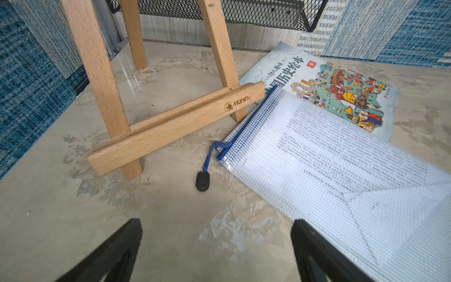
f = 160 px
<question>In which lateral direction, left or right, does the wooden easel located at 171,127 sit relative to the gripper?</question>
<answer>To reach the wooden easel located at 171,127, the hand has to go left.</answer>
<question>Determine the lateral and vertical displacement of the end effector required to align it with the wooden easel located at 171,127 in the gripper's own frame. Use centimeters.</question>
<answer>To center the wooden easel located at 171,127 on the tool axis, the gripper moves 4.4 centimeters to the left and 3.1 centimeters up.</answer>
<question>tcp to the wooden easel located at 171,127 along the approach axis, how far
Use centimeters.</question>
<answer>The wooden easel located at 171,127 lies ahead of the gripper tips, along the gripper axis, by 7.0 centimeters.</answer>
